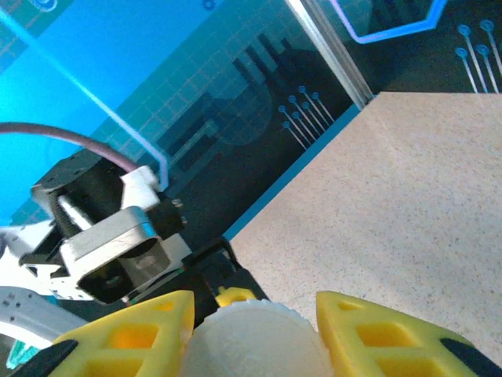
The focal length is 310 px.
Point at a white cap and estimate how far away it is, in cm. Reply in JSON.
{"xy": [259, 345], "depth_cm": 7.2}
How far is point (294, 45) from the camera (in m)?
0.766
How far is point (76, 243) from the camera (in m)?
0.145
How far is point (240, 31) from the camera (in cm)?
71.9
